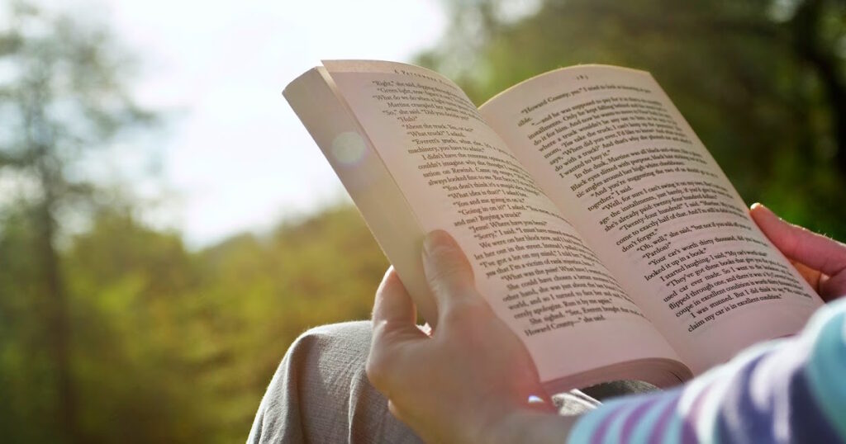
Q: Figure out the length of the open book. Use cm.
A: 26.0
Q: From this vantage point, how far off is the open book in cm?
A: 53.9
